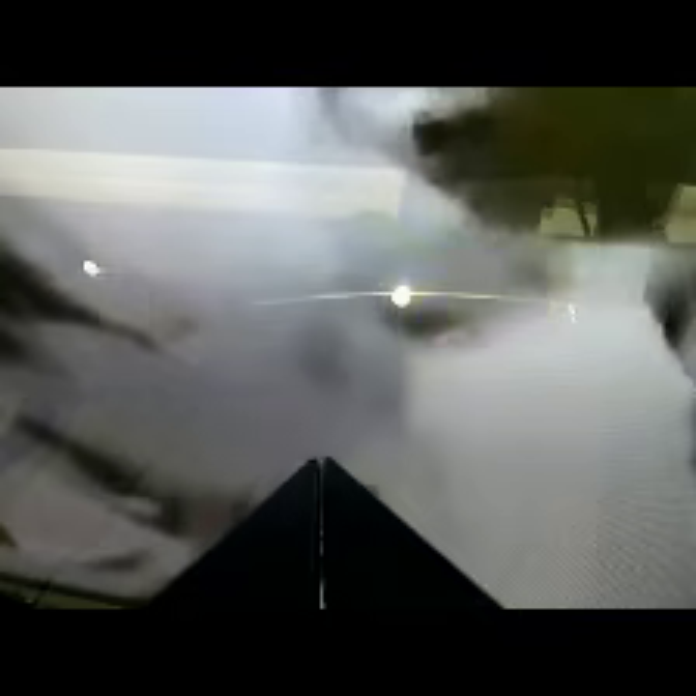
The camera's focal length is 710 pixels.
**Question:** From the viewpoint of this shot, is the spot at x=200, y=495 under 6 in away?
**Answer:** No.

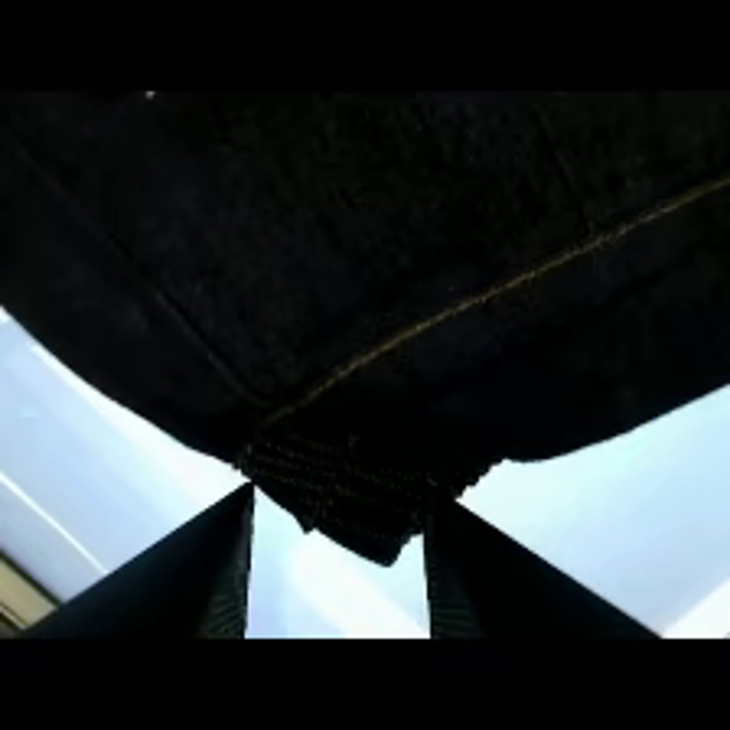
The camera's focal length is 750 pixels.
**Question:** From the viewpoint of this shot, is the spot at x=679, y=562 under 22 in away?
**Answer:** Yes.

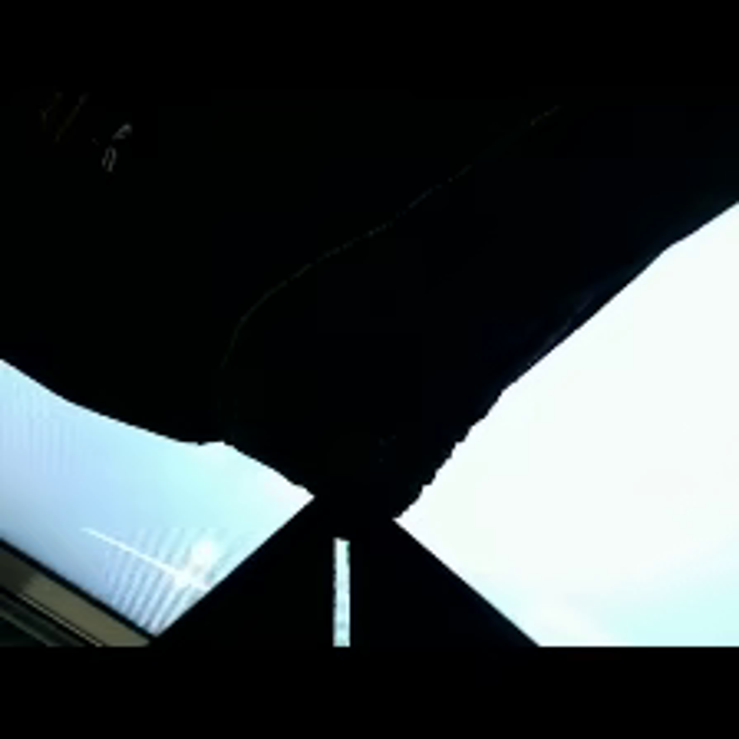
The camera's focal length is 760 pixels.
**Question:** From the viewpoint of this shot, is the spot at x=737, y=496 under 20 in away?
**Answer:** Yes.

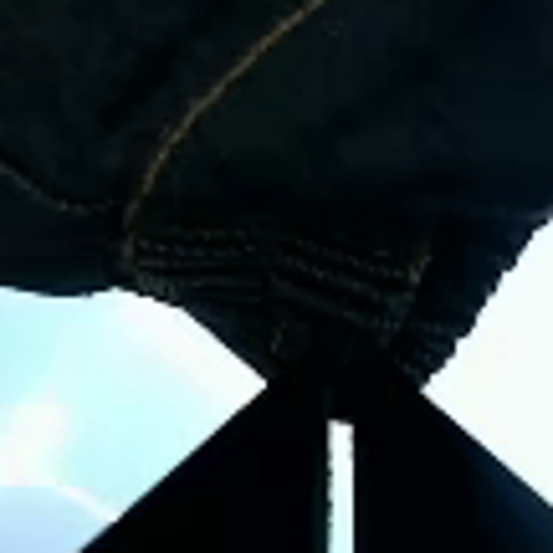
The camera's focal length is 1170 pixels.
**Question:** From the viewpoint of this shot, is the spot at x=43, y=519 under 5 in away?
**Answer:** No.

